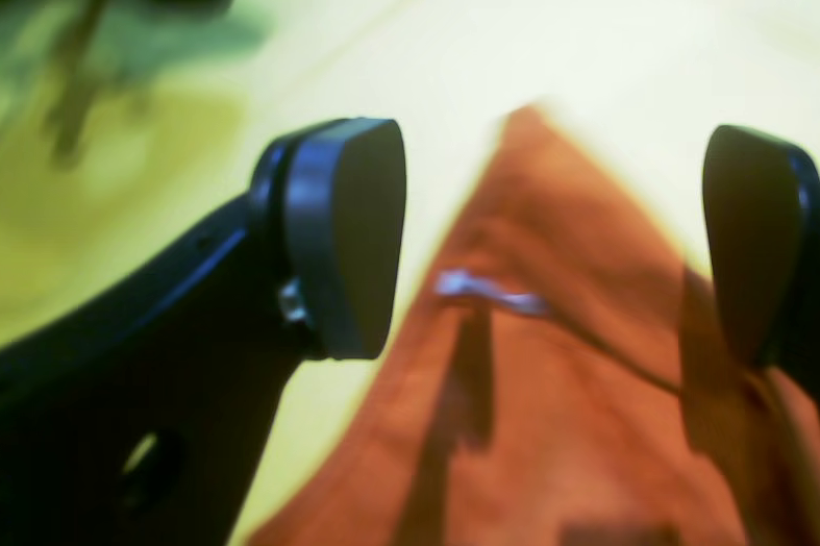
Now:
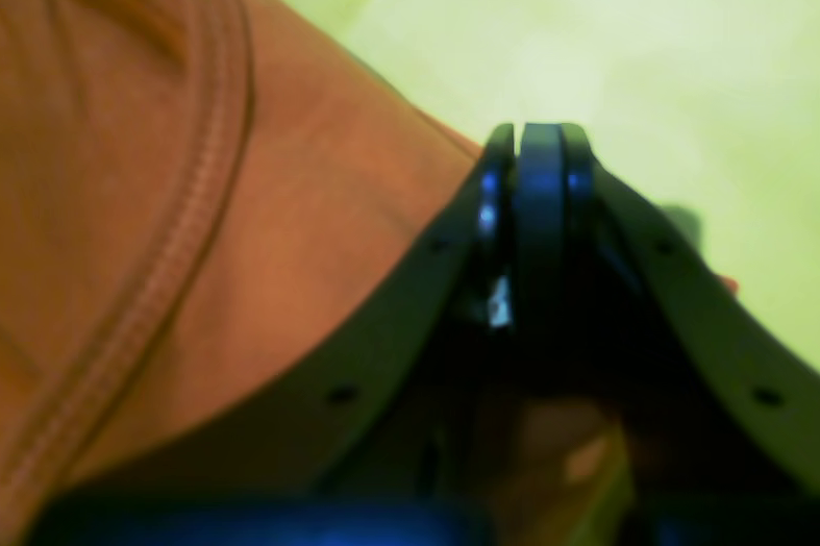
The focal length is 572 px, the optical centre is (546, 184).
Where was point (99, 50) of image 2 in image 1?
[573, 289]
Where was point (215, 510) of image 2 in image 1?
on the gripper
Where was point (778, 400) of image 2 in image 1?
on the gripper
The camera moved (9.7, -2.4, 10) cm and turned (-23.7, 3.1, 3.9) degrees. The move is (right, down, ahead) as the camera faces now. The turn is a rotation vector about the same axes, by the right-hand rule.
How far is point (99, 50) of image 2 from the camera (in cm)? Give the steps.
In image 1: (573, 289)
Lens distortion: small
With the camera's turn undone = (573, 289) rotated by (23.7, -3.1, -3.9) degrees = (541, 48)
Shift in x = 541 - 99 = 442 px
Pixels from centre = 541 - 546 = -5 px
Depth = (focal length × move right - pixels from centre × move ahead) / shift = (572 × 9.7 - (-5) × 10) / 442 = (5548.4 - (-50)) / 442 = 5598.4 / 442 = 12.7 cm
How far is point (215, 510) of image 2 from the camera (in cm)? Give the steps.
In image 1: it moves with the camera, so can't triangulate
Depth ≈ 3.6 cm
